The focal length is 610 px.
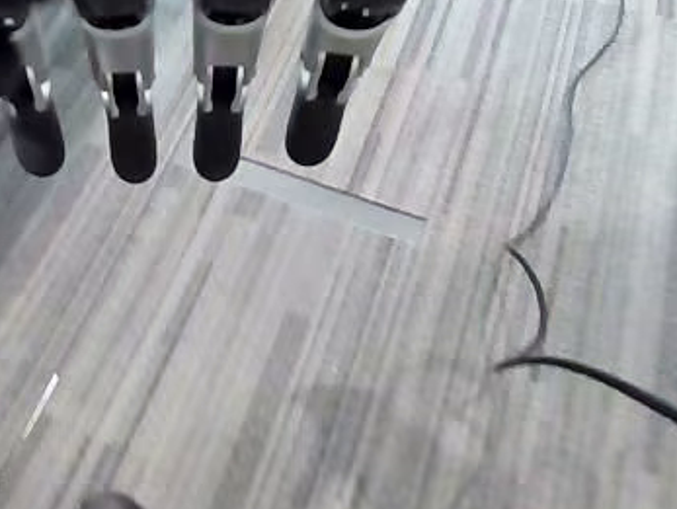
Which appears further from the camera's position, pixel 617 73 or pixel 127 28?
pixel 617 73

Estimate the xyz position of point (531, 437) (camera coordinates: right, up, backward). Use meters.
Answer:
(0.184, -0.181, -0.638)

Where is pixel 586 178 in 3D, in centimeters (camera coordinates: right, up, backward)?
(28.5, 8.7, -81.3)

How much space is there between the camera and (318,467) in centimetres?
58.7

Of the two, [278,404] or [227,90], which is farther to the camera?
[278,404]

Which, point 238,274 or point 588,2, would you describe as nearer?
point 238,274

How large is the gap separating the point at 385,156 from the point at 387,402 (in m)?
0.31

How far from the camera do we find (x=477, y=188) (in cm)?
78.2

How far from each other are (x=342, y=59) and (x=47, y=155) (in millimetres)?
90

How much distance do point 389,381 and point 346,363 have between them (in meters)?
0.05

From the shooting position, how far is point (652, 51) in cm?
93.2

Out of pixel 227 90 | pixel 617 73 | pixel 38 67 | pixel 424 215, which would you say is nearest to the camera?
pixel 38 67

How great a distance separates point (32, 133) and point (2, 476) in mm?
499

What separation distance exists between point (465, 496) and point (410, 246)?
27.4 cm

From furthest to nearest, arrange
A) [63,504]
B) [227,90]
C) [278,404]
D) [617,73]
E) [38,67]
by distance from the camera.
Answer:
[617,73] → [278,404] → [63,504] → [227,90] → [38,67]

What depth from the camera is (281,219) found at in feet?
2.37

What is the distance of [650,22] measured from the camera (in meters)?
0.96

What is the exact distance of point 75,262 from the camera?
0.65m

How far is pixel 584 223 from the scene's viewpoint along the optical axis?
779 millimetres

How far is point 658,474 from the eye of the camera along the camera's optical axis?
2.096 feet

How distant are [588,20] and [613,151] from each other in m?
0.22

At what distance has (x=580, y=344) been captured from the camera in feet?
2.29

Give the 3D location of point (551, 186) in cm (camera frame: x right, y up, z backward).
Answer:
(24.3, 7.8, -79.9)
